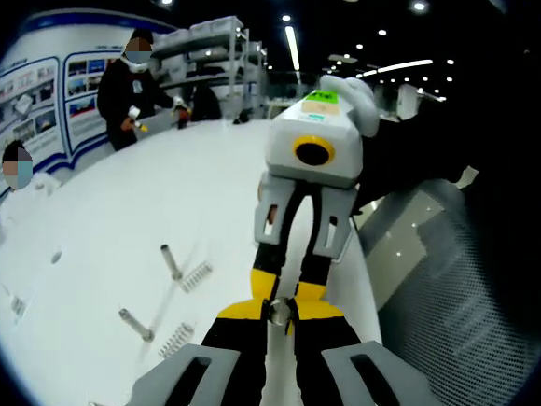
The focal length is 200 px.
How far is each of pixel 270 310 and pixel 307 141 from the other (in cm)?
10.6

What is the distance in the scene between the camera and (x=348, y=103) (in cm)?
12.1

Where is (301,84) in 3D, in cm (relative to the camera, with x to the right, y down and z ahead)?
(86.7, -335.5, 484.2)

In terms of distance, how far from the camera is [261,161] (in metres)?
0.637

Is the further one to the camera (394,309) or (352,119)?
(394,309)

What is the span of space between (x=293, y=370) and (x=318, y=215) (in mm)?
159

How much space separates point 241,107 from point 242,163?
2.128 meters

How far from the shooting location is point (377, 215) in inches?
12.20

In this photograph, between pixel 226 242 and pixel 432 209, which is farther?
pixel 226 242

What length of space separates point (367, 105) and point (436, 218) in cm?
20.8

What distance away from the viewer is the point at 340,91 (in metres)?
0.123

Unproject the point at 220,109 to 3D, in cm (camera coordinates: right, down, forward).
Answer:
(-57.6, -107.2, 205.0)

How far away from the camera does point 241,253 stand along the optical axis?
29.2cm

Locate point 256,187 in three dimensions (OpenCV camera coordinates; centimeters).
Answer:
(-3.3, -3.9, 48.3)

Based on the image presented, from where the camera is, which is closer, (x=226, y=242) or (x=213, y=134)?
(x=226, y=242)

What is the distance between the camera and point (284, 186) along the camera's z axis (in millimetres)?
167

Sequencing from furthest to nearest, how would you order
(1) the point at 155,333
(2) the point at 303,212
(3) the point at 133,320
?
(2) the point at 303,212 > (1) the point at 155,333 > (3) the point at 133,320

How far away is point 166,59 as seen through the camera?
2116 mm

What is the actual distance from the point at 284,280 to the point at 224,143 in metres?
0.760

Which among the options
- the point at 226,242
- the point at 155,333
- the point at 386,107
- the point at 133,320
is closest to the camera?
the point at 133,320

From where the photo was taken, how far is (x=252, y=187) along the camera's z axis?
482 millimetres

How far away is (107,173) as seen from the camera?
1.982 feet

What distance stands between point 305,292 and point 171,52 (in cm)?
315.9
